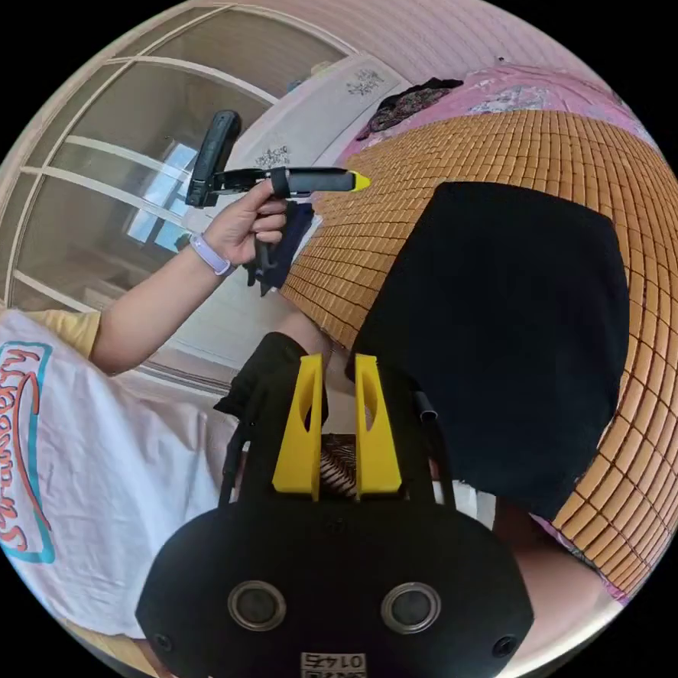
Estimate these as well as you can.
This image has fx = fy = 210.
(1) Less than 7.7 inches between the lens and the point at <327, 309>?
Solution: no
(2) quick check: the point at <467, 349> or the point at <287, 246> closer to cam?
Solution: the point at <467, 349>
(3) What's the camera's distance to the point at <266, 209>, in inches?
Solution: 8.7 inches
(4) What's the z-distance of the point at <457, 343> from the camera, in inches?
Solution: 8.1 inches
(5) Is the gap between the camera and the point at <193, 364> smaller than 80 inches?
Solution: yes
(6) What's the depth of the point at <497, 319> in this frame, in inches?
Solution: 7.1 inches
